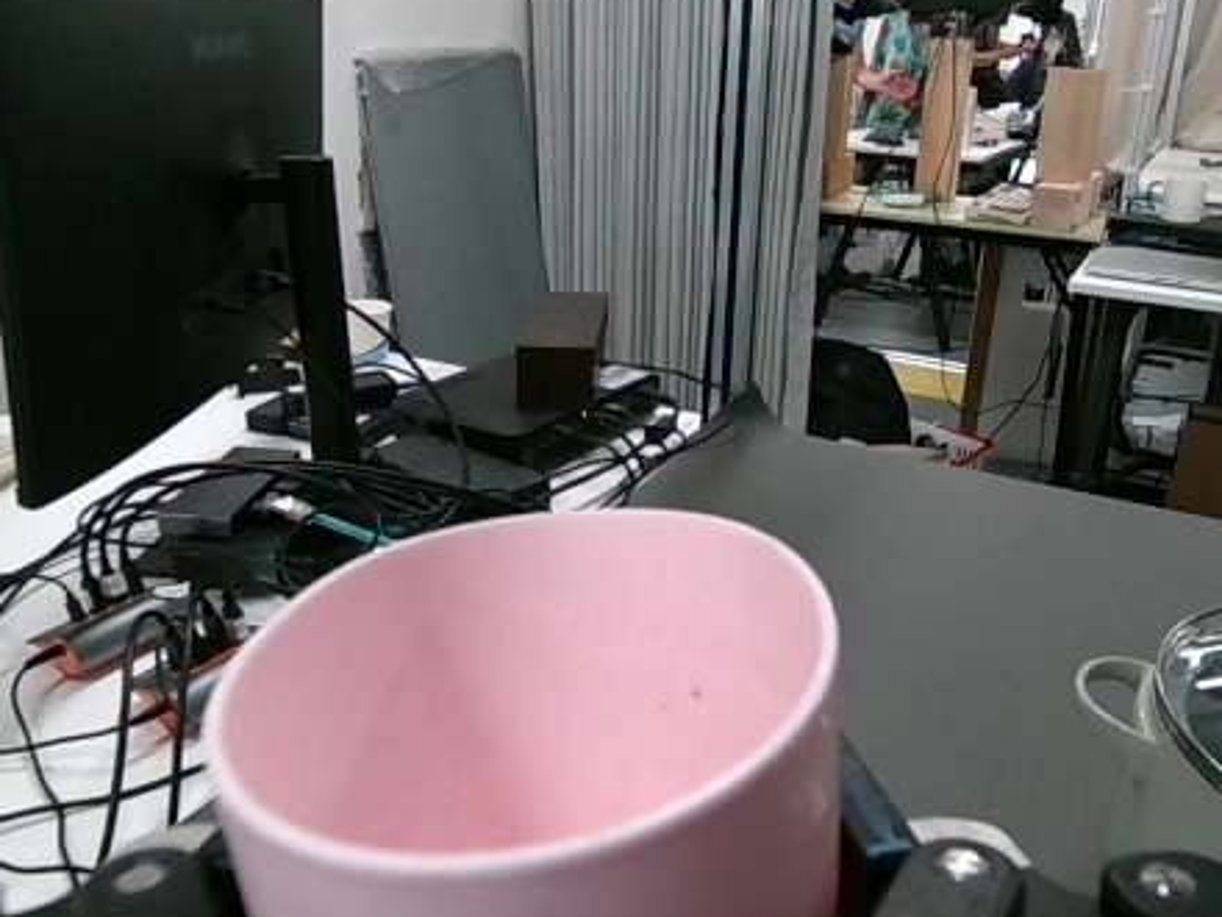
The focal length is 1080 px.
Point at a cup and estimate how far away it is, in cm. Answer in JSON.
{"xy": [537, 771], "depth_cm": 14.2}
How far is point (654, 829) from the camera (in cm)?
8.2
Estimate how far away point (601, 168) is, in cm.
251.6
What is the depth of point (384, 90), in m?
2.11
